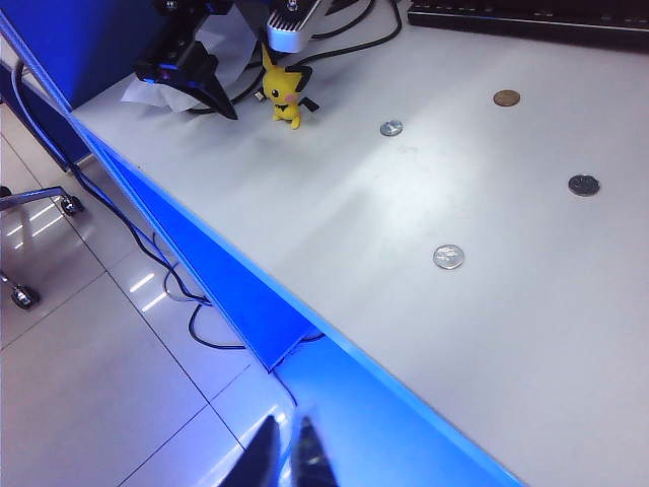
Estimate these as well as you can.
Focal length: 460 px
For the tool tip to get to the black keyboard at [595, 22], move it 8.5 in right, 1.5 in up and 14.0 in forward.
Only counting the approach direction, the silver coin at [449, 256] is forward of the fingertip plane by 7.3 in.
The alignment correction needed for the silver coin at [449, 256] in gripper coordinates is 3.2 in right and 3.1 in down.
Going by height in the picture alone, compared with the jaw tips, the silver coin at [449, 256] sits higher.
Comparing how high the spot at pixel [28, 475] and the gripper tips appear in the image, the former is lower.
